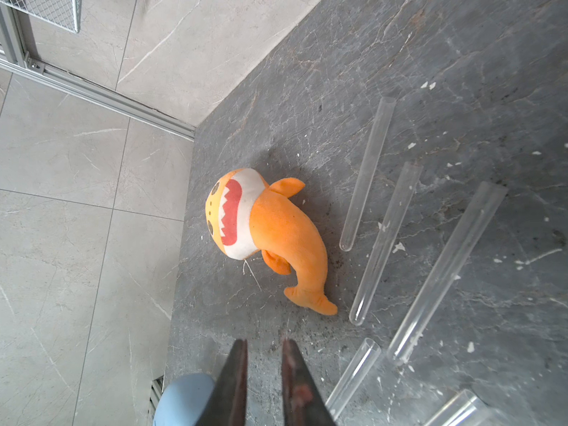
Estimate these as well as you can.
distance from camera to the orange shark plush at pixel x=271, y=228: 271 mm
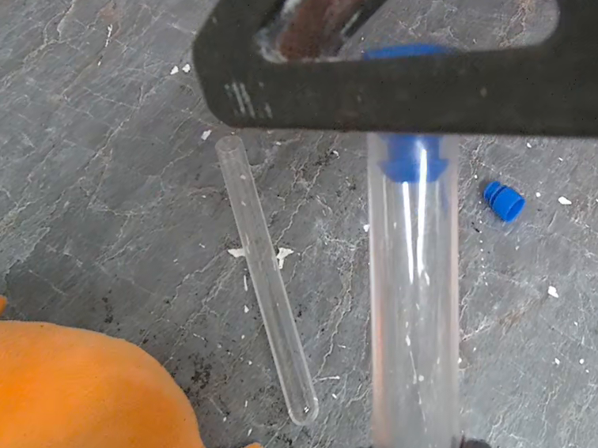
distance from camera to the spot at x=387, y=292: 87 mm
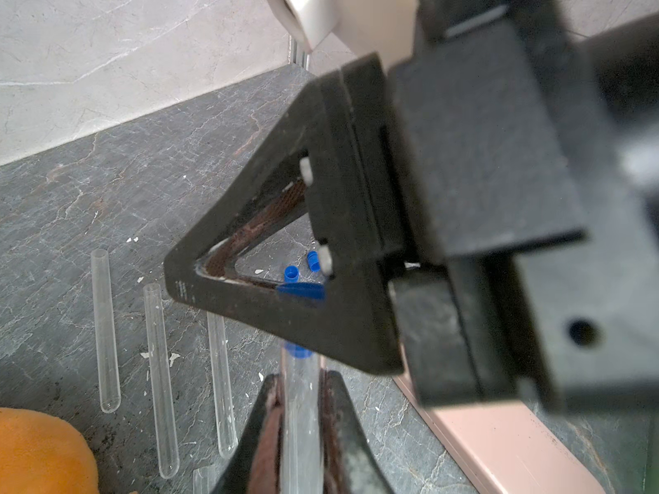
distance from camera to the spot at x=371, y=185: 63 mm
